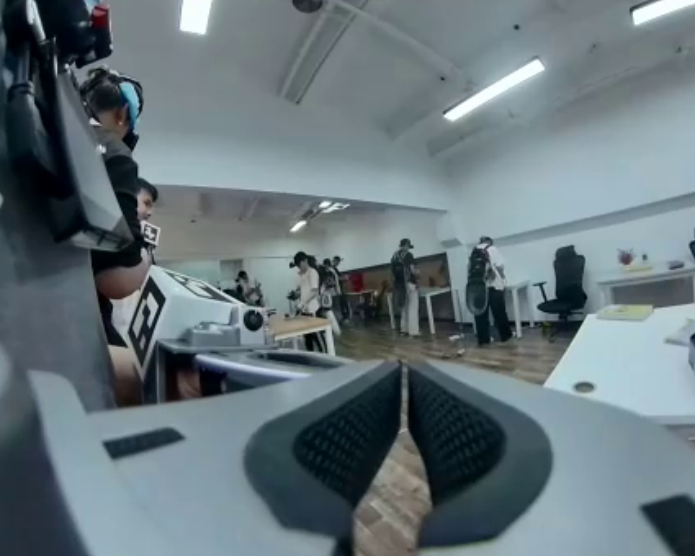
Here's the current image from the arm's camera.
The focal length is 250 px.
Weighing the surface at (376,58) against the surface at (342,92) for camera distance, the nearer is the surface at (376,58).
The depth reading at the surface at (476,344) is 3.08 metres.
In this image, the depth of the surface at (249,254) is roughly 5.60 metres.
